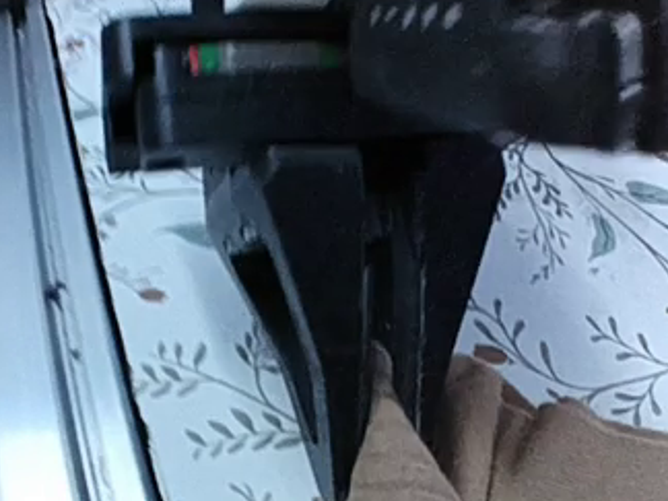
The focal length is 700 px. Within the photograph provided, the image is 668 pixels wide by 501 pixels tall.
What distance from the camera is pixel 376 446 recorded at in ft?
0.46

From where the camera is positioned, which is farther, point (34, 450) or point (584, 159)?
point (584, 159)

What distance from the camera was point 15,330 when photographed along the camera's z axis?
0.648ft

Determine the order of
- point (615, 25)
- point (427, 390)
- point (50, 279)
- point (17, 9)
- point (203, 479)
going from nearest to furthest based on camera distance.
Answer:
point (615, 25) → point (427, 390) → point (203, 479) → point (50, 279) → point (17, 9)

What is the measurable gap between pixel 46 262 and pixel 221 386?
0.08 meters

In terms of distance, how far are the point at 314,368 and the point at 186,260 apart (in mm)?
98

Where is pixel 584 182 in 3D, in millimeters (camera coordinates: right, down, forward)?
(100, -28, 268)

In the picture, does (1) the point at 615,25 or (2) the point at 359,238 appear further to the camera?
(2) the point at 359,238

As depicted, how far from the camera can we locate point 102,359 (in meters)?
0.19

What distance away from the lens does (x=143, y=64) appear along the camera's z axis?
12.1cm

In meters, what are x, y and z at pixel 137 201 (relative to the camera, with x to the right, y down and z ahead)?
(-0.070, -0.018, 0.243)

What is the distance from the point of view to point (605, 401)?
0.20 m

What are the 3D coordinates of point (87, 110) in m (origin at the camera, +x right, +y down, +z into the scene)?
(-0.104, -0.062, 0.285)

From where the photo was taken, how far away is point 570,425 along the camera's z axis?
0.586ft

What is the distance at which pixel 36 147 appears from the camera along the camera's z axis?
0.880 feet

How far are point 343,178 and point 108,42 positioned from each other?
50 mm

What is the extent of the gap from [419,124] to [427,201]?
0.01 meters

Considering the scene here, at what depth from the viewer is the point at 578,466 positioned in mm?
167

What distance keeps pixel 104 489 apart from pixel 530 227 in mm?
167

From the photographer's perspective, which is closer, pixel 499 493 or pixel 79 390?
pixel 499 493

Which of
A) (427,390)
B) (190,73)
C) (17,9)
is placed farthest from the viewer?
(17,9)

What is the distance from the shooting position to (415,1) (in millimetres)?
75
